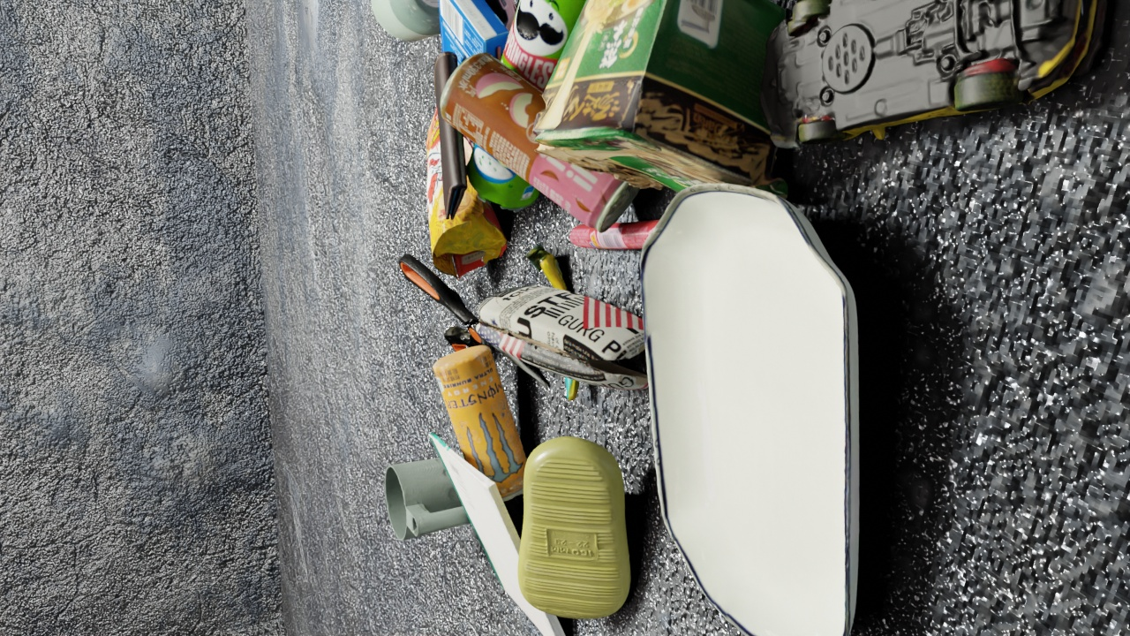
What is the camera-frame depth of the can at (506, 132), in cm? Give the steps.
Edges: (450, 74), (628, 205)
Actual span parallel to the image plane ≈ 15.6 cm
Span in pixels = √((628 − 450)² + (205 − 74)²) = 221 px
Focal length ≈ 810 px
Distance from the camera = focal length × actual span ÷ span in pixels = 810 × 15.6 ÷ 221 = 57.2 cm
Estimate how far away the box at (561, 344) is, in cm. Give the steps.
Edges: (477, 311), (643, 367)
Actual span parallel to the image plane ≈ 13.3 cm
Span in pixels = √((643 − 477)² + (367 − 311)²) = 175 px
Distance from the camera = focal length × actual span ÷ span in pixels = 810 × 13.3 ÷ 175 = 61.6 cm
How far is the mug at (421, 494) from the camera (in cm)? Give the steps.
Edges: (411, 461), (431, 532)
Actual span parallel to the image plane ≈ 8.2 cm
Span in pixels = √((431 − 411)² + (532 − 461)²) = 74 px
Distance from the camera = focal length × actual span ÷ span in pixels = 810 × 8.2 ÷ 74 = 89.8 cm
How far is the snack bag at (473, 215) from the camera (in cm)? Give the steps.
Edges: (434, 113), (501, 256)
Actual span parallel to the image plane ≈ 16.5 cm
Span in pixels = √((501 − 434)² + (256 − 113)²) = 158 px
Distance from the camera = focal length × actual span ÷ span in pixels = 810 × 16.5 ÷ 158 = 84.6 cm
